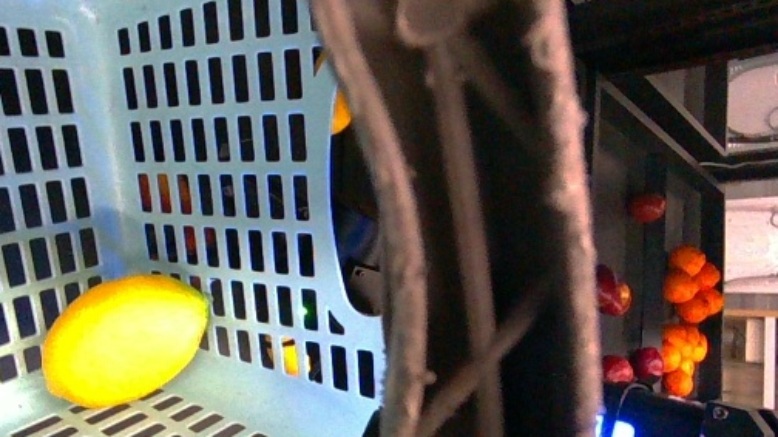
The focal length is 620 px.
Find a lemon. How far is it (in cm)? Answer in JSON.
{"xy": [122, 340], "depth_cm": 30.5}
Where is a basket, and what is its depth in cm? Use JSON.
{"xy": [99, 101], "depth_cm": 31.6}
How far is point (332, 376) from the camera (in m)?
0.30
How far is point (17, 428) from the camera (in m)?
0.30
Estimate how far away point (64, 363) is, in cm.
29.6
